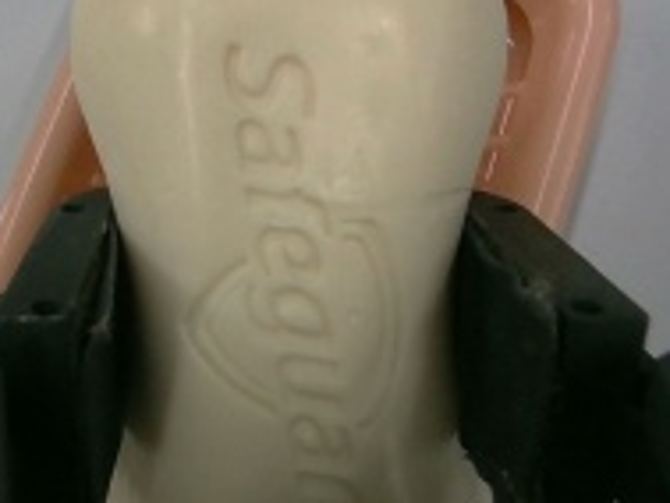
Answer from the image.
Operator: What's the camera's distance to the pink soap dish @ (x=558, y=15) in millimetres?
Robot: 132 mm.
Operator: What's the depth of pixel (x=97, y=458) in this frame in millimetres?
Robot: 73 mm.
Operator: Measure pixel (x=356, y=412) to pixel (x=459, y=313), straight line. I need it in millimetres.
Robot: 18 mm.
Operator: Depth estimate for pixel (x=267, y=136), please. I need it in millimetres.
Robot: 72 mm.
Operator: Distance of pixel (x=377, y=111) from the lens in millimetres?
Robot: 73 mm.
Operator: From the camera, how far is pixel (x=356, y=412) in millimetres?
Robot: 79 mm.
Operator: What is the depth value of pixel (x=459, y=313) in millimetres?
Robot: 90 mm.
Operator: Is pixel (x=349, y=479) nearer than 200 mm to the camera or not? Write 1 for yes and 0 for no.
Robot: 1
